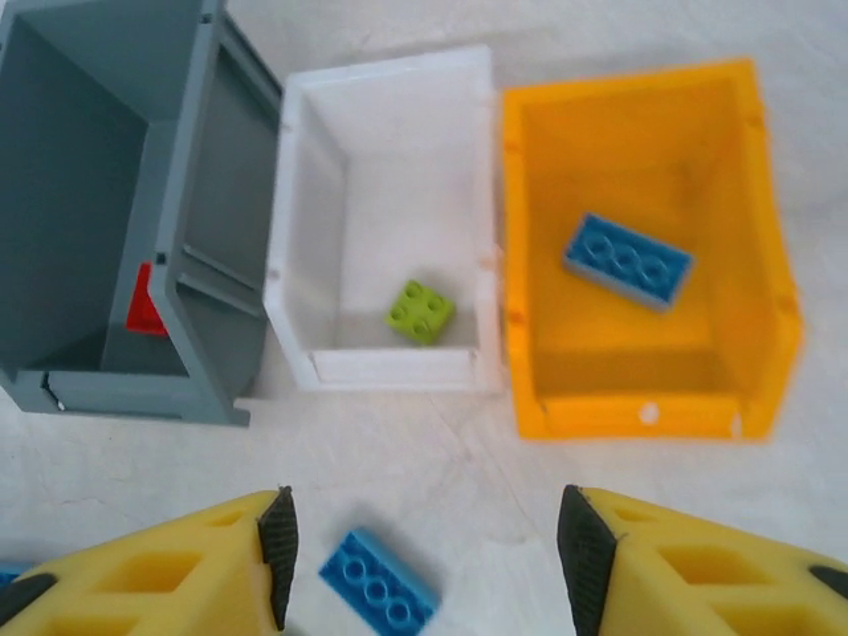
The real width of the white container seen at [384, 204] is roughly 11.8 cm.
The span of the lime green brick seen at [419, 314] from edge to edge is 3.4 cm.
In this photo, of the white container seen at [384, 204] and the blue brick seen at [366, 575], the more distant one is the white container.
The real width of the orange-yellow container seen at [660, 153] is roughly 12.0 cm.
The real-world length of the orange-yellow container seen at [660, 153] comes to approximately 17.9 cm.
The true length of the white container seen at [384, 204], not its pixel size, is 18.4 cm.
